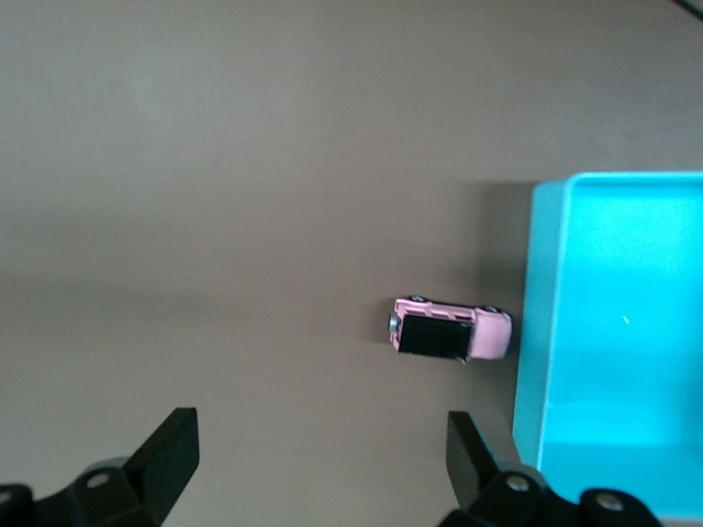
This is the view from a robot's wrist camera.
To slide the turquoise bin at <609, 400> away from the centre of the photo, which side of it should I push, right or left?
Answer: left
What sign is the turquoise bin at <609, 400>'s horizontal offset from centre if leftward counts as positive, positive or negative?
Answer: negative
